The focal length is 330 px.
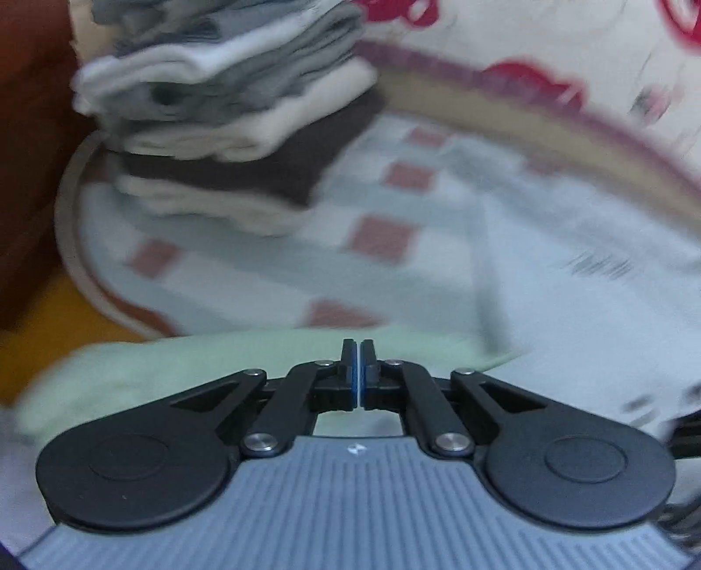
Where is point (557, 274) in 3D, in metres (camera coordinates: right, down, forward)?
(0.249, -0.005, 0.344)

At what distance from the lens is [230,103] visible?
0.779 feet

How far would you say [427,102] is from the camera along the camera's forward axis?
22.20 inches

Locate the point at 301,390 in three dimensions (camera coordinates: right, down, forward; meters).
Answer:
(-0.014, 0.031, 0.084)

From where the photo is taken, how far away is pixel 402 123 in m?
0.565

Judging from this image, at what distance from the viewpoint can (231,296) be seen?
307 mm

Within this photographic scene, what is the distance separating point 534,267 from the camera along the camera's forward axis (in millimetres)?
349

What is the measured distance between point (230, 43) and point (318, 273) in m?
0.233

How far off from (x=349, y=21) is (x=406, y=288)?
0.316 metres

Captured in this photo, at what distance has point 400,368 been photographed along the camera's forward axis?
4.07 inches

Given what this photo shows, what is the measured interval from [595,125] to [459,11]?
0.332m

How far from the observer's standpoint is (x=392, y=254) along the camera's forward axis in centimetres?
35.2

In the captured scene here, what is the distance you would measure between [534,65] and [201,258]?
0.616 meters

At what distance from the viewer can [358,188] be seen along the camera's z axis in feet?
1.387

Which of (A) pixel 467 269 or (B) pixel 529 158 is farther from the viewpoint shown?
(B) pixel 529 158

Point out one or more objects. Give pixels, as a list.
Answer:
- green cloth (175, 373)

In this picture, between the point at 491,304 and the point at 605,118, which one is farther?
the point at 605,118

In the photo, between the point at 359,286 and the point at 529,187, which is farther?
the point at 529,187
